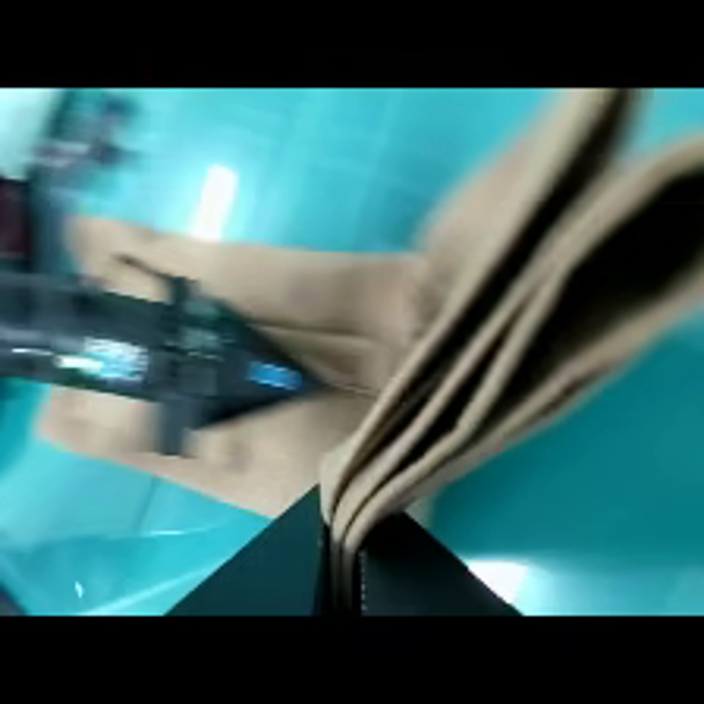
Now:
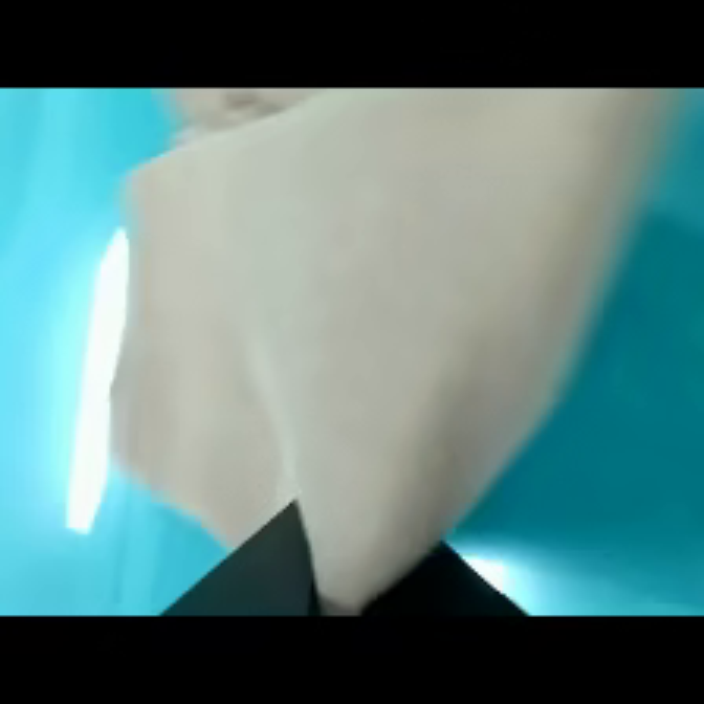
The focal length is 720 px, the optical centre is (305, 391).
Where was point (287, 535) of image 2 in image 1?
on the gripper
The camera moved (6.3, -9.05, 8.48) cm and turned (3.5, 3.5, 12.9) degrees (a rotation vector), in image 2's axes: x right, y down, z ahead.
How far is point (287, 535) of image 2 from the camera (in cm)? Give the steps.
In image 1: it moves with the camera, so can't triangulate
Depth by eye ≈ 13.3 cm
